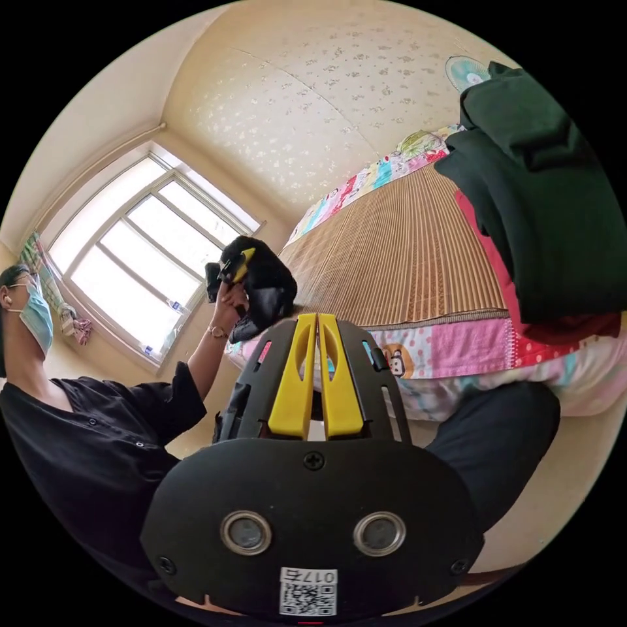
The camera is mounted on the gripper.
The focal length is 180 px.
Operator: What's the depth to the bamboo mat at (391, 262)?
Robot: The camera is 0.372 meters from the bamboo mat at (391, 262).
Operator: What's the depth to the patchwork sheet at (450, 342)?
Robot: The camera is 0.196 meters from the patchwork sheet at (450, 342).
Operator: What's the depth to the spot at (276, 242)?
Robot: The camera is 1.884 meters from the spot at (276, 242).
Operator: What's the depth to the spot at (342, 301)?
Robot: The camera is 0.410 meters from the spot at (342, 301).
